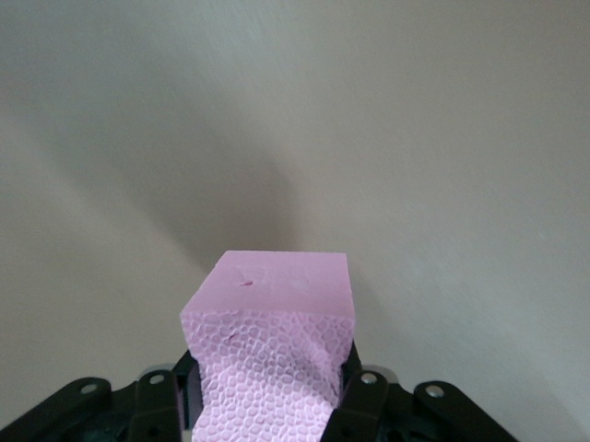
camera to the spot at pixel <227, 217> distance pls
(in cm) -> 24.3 centimetres.
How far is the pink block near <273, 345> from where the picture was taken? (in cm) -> 12.2 centimetres.
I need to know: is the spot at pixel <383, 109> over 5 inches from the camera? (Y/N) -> Y.
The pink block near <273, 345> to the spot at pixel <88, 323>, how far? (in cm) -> 20.5 centimetres.
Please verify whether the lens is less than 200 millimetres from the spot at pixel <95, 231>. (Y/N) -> N.
